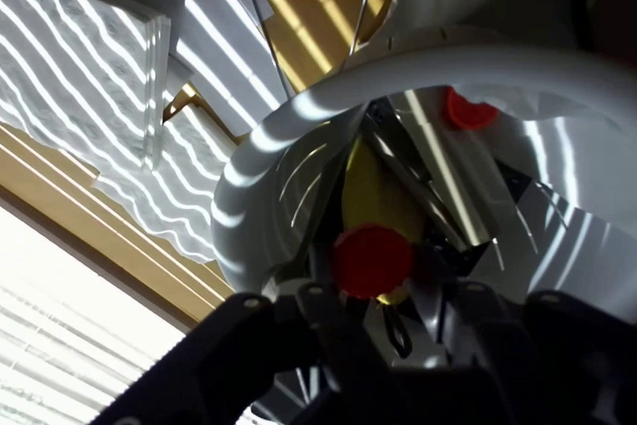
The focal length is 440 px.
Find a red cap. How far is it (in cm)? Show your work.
Pixel: (370, 256)
Opposite edges: (371, 224), (371, 297)
Apparent size = 297 − 224 = 73 px
Real size ≈ 2.7 cm
Depth = focal length × real size ÷ apparent size = 440 × 2.7 ÷ 73 = 16.3 cm
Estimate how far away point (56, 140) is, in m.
0.412
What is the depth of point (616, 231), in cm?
25.2
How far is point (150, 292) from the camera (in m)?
0.607
